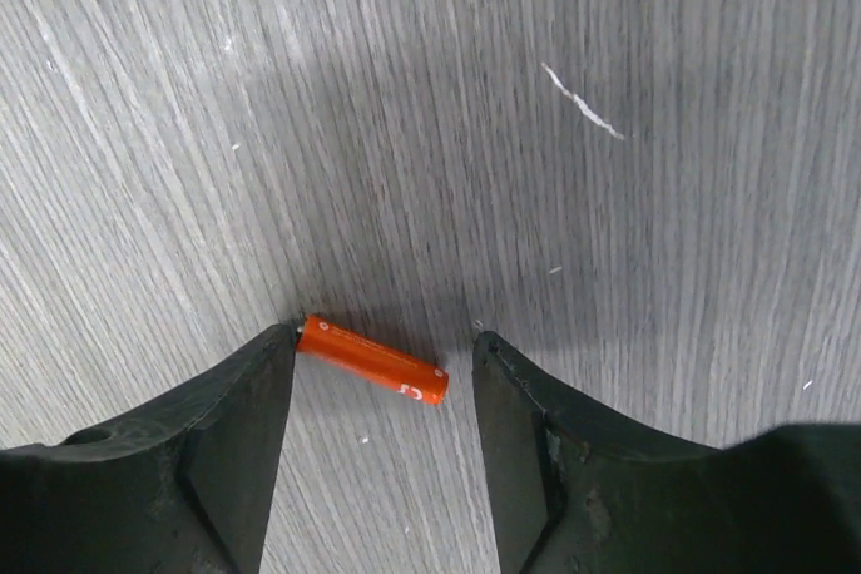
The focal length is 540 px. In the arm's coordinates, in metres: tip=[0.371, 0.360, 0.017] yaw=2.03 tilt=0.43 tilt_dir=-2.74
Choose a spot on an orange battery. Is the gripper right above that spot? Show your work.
Orange battery: at (379, 364)
Spot straight below the gripper: (380, 336)
Offset right in the picture ≈ 0.000 m
Offset up in the picture ≈ -0.005 m
Picture right, in the arm's axes = (cos(yaw), sin(yaw)) = (cos(2.03), sin(2.03)) = (-0.443, 0.896)
Picture up, in the arm's axes = (-sin(yaw), cos(yaw)) = (-0.896, -0.443)
Move = offset right * picture right + offset up * picture up = 0.000 * (-0.443, 0.896) + (-0.005) * (-0.896, -0.443) = (0.004, 0.002) m
Goal = tip + move = (0.371, 0.360) + (0.004, 0.002) = (0.375, 0.362) m
Distance to move = sqrt(0.004^2 + 0.002^2) = 0.004 m
Lined up (within 0.02 m)? 0.004 < 0.02, so yes
